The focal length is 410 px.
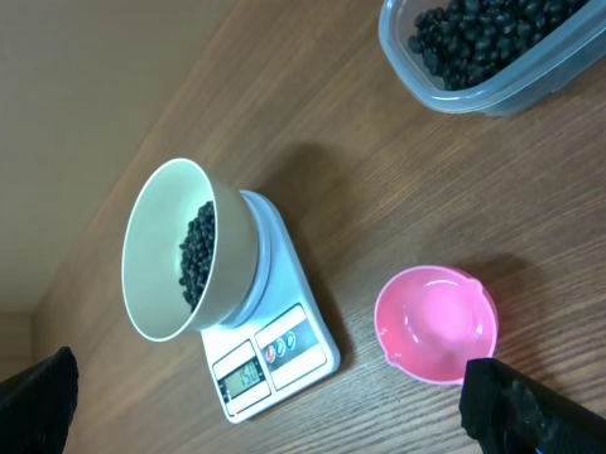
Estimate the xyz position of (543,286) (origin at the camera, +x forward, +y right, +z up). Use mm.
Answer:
(253, 143, -36)

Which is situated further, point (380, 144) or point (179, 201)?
point (179, 201)

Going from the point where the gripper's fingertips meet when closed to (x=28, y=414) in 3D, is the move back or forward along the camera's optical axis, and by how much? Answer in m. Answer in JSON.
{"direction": "back", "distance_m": 0.022}

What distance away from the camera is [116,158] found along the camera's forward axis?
2.231ft

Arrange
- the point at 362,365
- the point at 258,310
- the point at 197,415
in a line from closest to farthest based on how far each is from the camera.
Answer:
the point at 362,365 < the point at 258,310 < the point at 197,415

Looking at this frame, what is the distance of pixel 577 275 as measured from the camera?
24.3cm

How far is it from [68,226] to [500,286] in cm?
77.6

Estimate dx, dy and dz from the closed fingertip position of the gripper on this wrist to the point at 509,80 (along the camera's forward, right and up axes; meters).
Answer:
(0.118, 0.111, 0.109)

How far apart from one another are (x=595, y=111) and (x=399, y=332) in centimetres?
17.7

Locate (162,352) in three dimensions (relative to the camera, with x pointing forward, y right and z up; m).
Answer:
(0.527, -0.186, -0.166)

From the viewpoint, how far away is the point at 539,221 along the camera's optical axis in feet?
0.85

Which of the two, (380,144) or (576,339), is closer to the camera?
(576,339)

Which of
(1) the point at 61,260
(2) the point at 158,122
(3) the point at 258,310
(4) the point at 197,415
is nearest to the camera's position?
(3) the point at 258,310

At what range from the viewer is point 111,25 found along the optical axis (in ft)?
1.64

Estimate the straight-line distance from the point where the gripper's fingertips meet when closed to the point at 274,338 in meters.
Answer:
0.28

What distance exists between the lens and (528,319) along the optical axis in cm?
25.5

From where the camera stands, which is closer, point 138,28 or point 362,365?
point 362,365

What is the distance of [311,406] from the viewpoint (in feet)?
1.16

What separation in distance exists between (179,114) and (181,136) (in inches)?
1.54

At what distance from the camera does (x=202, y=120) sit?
0.55 metres

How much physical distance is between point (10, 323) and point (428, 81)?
1069 mm

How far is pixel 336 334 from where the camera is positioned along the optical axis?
1.138 ft

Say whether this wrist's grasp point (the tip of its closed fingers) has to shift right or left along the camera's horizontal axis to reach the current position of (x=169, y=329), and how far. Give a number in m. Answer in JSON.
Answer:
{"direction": "left", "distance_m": 0.118}

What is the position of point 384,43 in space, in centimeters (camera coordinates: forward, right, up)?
(27.0, 5.3, 12.0)

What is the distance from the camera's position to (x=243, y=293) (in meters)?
0.36

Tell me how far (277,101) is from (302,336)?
0.25 meters

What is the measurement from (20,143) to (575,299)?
0.70 meters
